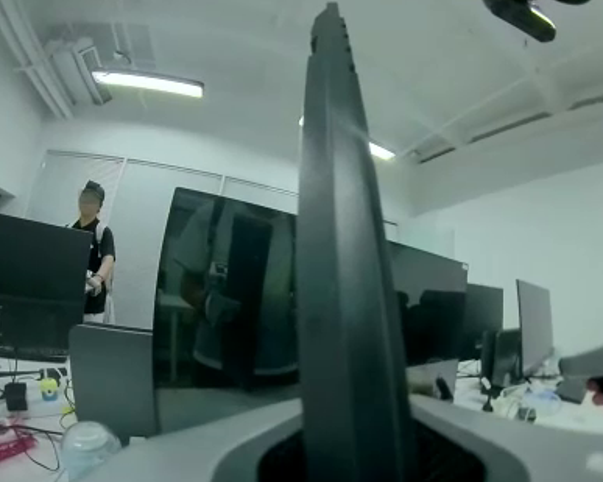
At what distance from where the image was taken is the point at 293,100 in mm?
3029

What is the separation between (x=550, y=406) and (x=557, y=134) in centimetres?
297.1

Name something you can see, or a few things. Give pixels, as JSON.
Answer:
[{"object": "person", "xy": [94, 247]}, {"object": "keyboard", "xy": [338, 269]}]

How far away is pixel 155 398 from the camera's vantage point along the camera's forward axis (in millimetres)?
262

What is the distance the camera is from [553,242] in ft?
4.83

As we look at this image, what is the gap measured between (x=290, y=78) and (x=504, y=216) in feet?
9.89

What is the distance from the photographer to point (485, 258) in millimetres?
2190

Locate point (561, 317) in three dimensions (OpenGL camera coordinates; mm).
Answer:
(2310, -617, -1222)

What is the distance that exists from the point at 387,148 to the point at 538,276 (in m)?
2.23

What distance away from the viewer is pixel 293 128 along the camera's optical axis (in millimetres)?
3296

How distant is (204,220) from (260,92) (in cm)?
331.1

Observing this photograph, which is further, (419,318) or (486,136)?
(486,136)

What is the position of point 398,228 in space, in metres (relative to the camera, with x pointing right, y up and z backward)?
(1.536, 0.233, -3.576)

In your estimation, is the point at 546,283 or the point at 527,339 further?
the point at 546,283

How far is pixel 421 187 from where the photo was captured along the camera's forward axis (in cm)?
355.0

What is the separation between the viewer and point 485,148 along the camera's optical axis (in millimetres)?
2519

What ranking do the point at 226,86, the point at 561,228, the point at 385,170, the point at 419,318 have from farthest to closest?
the point at 385,170 → the point at 226,86 → the point at 561,228 → the point at 419,318

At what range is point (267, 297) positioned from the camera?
330 mm
